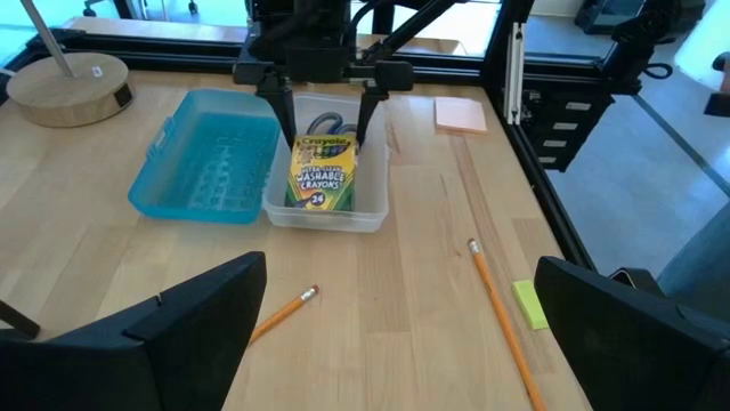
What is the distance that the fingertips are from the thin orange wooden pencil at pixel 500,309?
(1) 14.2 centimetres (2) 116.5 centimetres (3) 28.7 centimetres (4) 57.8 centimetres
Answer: 3
